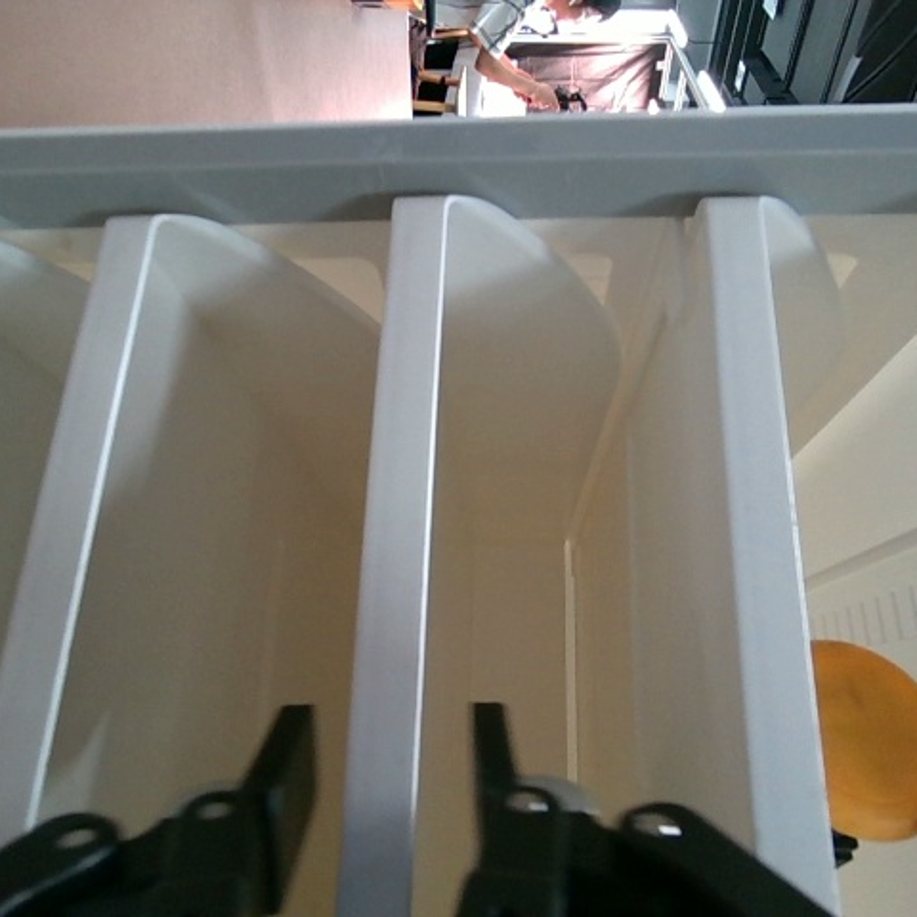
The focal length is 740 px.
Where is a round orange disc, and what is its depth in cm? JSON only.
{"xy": [887, 746], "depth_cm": 14.4}
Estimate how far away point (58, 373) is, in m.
0.237
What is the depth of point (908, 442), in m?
0.200
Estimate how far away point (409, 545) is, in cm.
13.9
